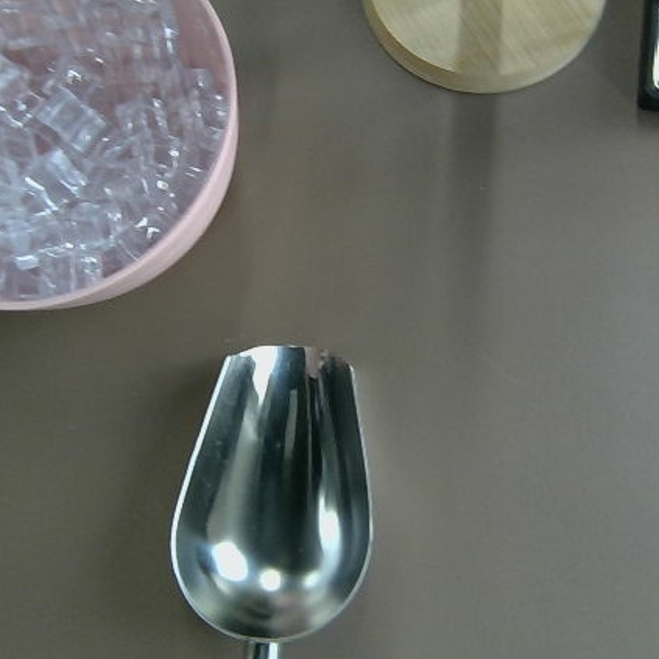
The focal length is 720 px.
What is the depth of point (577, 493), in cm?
38.3
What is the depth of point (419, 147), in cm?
43.4
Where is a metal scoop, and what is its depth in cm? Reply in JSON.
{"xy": [273, 514], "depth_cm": 36.6}
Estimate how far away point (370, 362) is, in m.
0.406
